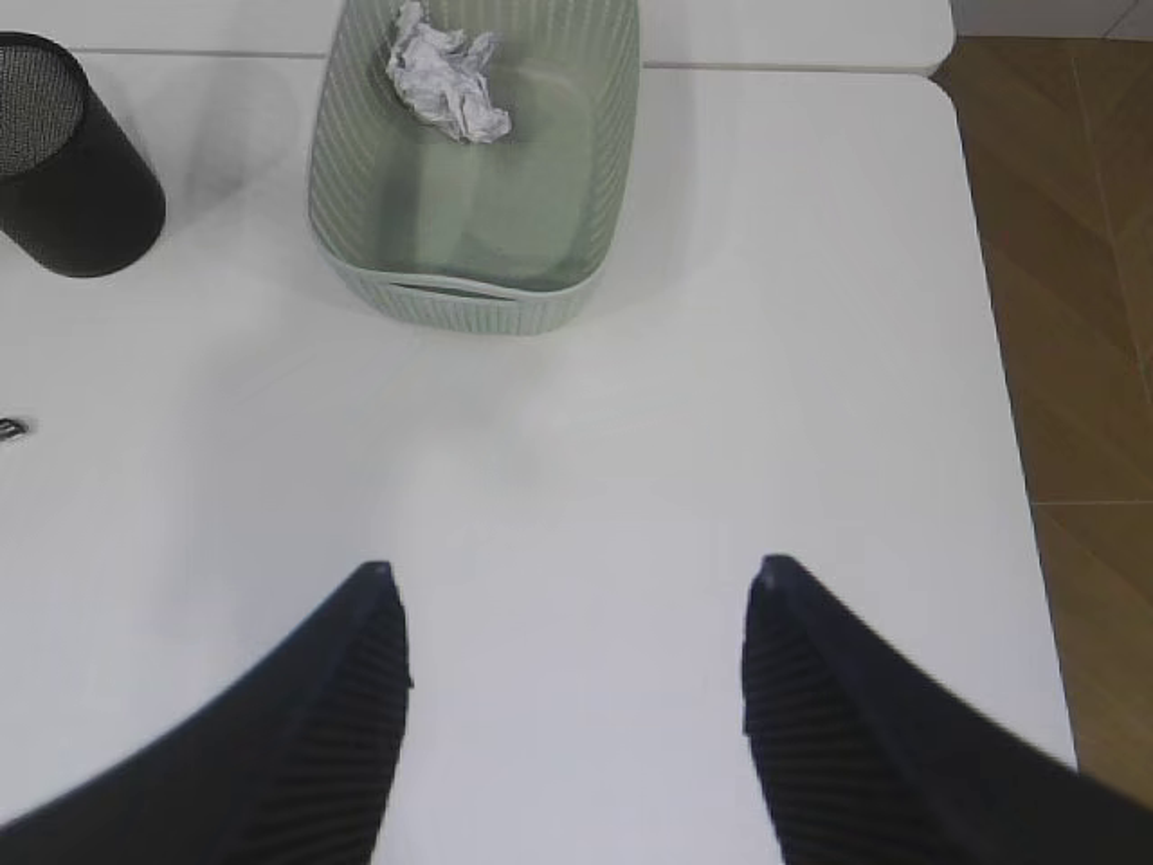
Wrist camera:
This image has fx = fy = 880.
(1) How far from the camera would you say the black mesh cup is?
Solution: 0.431 metres
